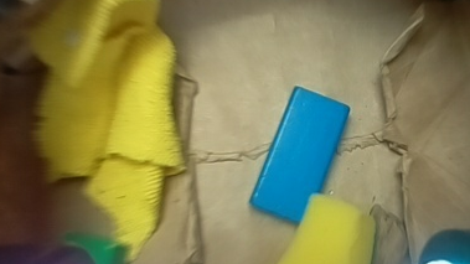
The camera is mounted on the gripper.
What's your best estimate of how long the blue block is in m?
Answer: 0.061
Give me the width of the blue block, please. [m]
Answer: 0.028
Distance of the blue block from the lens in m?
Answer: 0.195
